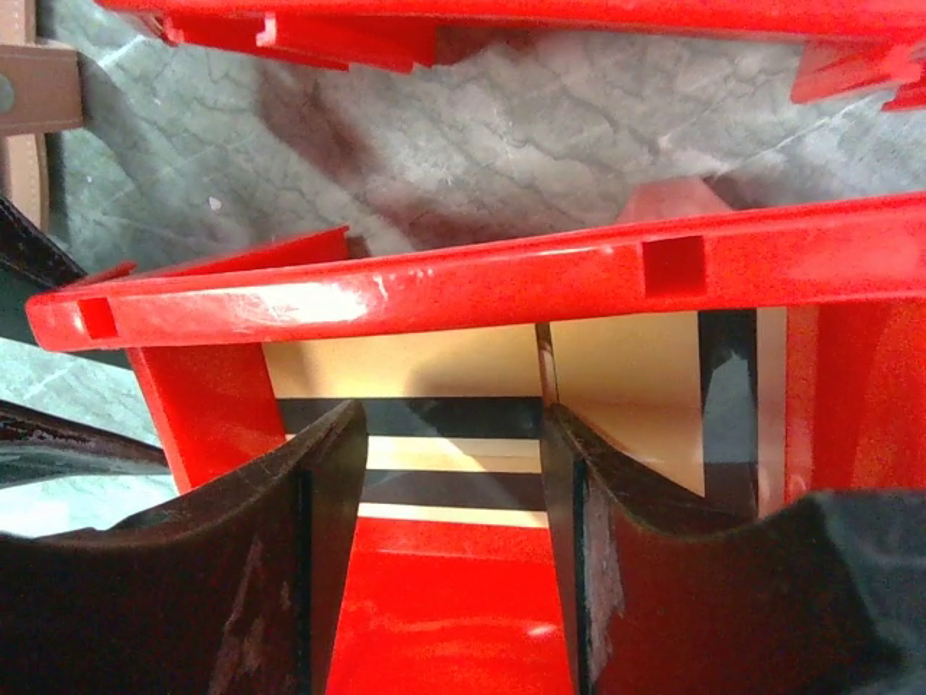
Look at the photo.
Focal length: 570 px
Q: Relative to the striped credit card at (637, 384), is a leftward gripper move in the camera view a move away from or toward it? Format: JSON
A: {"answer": "away from"}
Q: Should someone push the striped credit card at (637, 384) leftward, as the camera sees it, to bring it within the gripper's reach? Format: JSON
A: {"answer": "yes"}
